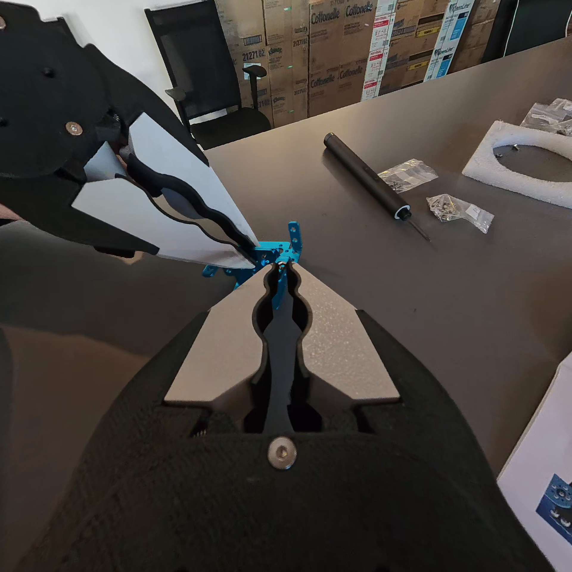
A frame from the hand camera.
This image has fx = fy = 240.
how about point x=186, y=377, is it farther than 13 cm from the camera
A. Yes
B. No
B
